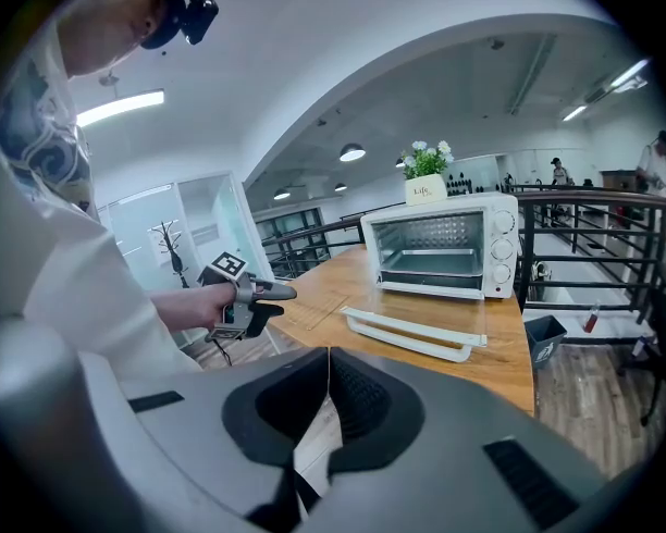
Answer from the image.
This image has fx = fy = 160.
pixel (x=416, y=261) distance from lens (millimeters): 561
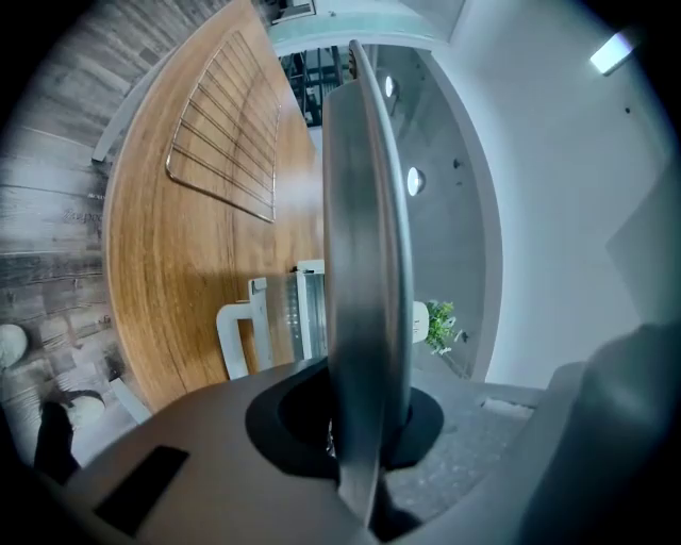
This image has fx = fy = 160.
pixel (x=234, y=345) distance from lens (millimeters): 153
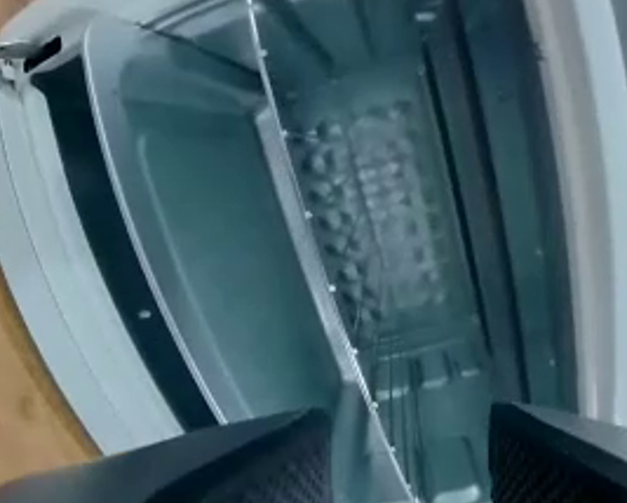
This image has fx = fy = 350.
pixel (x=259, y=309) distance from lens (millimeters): 237
